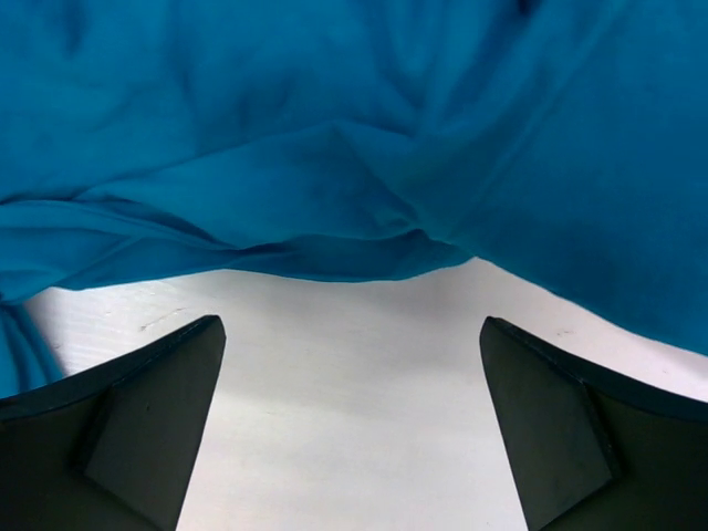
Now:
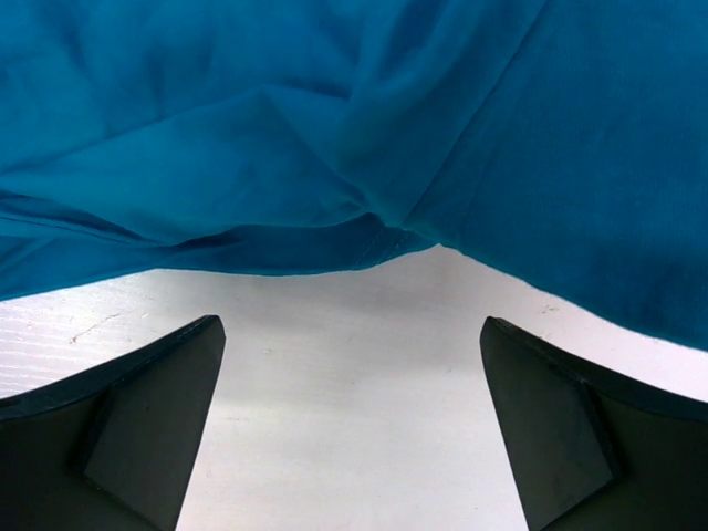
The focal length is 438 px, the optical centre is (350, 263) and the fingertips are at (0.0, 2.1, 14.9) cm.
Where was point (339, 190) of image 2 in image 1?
[393, 209]
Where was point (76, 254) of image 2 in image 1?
[161, 253]
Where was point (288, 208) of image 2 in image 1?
[347, 222]
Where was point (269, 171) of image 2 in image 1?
[334, 192]
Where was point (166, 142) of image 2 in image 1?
[247, 162]
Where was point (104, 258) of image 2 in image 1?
[181, 257]
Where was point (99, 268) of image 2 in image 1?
[175, 265]
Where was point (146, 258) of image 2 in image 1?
[217, 259]
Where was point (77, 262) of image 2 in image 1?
[160, 259]
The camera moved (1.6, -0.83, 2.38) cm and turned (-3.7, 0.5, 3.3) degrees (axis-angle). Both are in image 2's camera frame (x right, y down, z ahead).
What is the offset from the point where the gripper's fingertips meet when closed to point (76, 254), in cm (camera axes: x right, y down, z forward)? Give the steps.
In image 1: (161, 253)
Lens distortion: small
With the camera's turn undone = (161, 253) rotated by (3.7, -0.5, -3.3) degrees = (155, 236)
Shift in x = 155 - 76 = 79 px
Pixels from centre = 155 - 350 = -195 px
Depth = (focal length * move right - pixels from centre * move ahead) / shift = (438 * 1.6 - (-195) * 2.38) / 79 = (700.8 - (-464.1)) / 79 = 1164.9 / 79 = 14.7 cm
Right of the camera = (x - centre x) * depth / focal length = (76 - 350) * 14.7 / 438 = -9.2 cm
Down from the camera = (y - centre y) * depth / focal length = (254 - 263) * 14.7 / 438 = -0.3 cm
From the fingertips = (right, down, depth) - fingertips = (-9.2, -0.3, 14.7) - (0.0, 2.1, 14.9) = (-9.2, -2.4, -0.2) cm
If I closed now, would that point be between the fingertips? no
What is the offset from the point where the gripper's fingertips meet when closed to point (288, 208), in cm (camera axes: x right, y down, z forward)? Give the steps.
In image 1: (347, 222)
Lens distortion: small
With the camera's turn undone = (347, 222) rotated by (3.7, -0.5, -3.3) degrees = (340, 194)
Shift in x = 340 - 288 = 52 px
Pixels from centre = 340 - 350 = -10 px
Depth = (focal length * move right - pixels from centre * move ahead) / shift = (438 * 1.6 - (-10) * 2.38) / 52 = (700.8 - (-23.8)) / 52 = 724.6 / 52 = 13.9 cm
Right of the camera = (x - centre x) * depth / focal length = (288 - 350) * 13.9 / 438 = -2.0 cm
Down from the camera = (y - centre y) * depth / focal length = (208 - 263) * 13.9 / 438 = -1.7 cm
From the fingertips = (right, down, depth) - fingertips = (-2.0, -1.7, 13.9) - (0.0, 2.1, 14.9) = (-2.0, -3.8, -1.0) cm
If I closed now, would that point be between the fingertips? no
